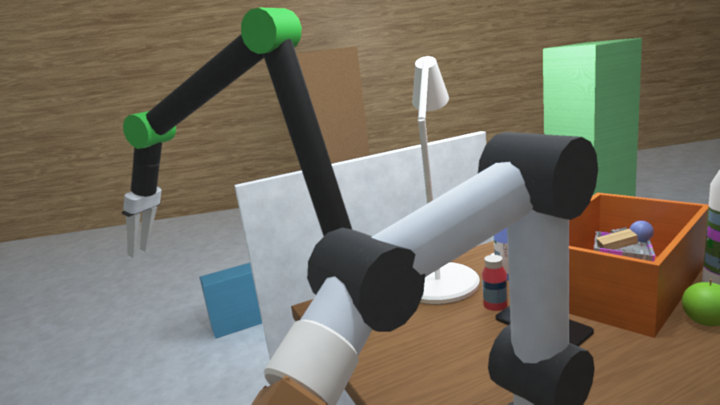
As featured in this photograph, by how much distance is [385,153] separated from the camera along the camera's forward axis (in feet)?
4.465

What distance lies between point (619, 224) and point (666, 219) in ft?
0.291

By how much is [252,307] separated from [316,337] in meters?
2.030

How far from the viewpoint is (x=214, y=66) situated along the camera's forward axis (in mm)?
846

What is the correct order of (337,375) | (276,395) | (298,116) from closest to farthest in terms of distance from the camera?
(276,395) → (337,375) → (298,116)

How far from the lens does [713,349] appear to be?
0.708 m

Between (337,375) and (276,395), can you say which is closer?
(276,395)

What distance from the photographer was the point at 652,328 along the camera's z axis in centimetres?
74.8

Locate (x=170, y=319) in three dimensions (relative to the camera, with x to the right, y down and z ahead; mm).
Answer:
(-961, 594, 2525)

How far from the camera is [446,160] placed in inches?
56.93

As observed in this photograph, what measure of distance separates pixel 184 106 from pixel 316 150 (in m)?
0.283

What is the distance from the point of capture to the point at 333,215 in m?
0.838

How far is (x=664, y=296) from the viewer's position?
2.500ft

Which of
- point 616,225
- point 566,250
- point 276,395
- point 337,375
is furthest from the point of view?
point 616,225

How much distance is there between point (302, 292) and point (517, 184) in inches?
38.31

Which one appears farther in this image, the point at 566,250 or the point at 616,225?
the point at 616,225

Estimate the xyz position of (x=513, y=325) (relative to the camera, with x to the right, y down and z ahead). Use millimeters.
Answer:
(162, 129, 524)

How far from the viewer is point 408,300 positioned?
1.452 ft

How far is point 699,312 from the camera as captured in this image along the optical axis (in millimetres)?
744

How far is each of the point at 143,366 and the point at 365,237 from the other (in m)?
2.048

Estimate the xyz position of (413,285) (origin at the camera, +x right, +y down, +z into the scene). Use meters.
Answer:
(0.048, 0.074, 0.443)

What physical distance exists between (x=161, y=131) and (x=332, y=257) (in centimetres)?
66.8

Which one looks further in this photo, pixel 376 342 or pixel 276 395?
pixel 376 342
